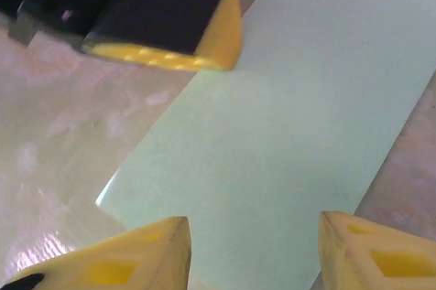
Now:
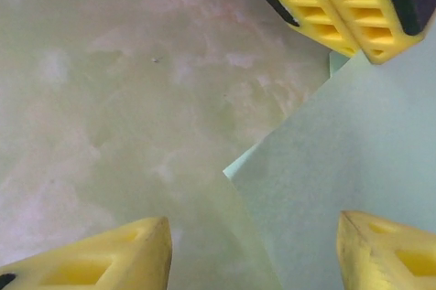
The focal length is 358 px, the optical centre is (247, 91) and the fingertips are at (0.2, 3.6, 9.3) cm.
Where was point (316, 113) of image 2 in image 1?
[170, 133]
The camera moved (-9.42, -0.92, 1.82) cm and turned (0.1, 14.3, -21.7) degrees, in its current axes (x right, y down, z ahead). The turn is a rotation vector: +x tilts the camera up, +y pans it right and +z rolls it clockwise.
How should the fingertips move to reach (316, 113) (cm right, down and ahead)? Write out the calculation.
Match in image 1: (170, 133)
Lens distortion: small
With the camera's turn undone = (170, 133) rotated by (-0.1, -14.3, 21.7) degrees = (59, 85)
Disparity in x = 59 − 316 = -257 px
Pixels from centre = 59 − 247 = -188 px
Depth = (focal length × move right − pixels from centre × move ahead) ÷ disparity = (358 × (-9.42) − (-188) × 1.82) ÷ (-257) = (-3372.36 − (-342.16)) ÷ (-257) = -3030.2 ÷ (-257) = 11.8 cm
Right of the camera = (x − centre x) × depth ÷ focal length = (316 − 247) × 11.8 ÷ 358 = 2.3 cm
Down from the camera = (y − centre y) × depth ÷ focal length = (113 − 91) × 11.8 ÷ 358 = 0.7 cm
Offset = (right, down, depth) − fingertips = (2.3, 0.7, 11.8) − (0.2, 3.6, 9.3) = (2.1, -2.9, 2.5) cm
Would closing now pinch that exact spot? no
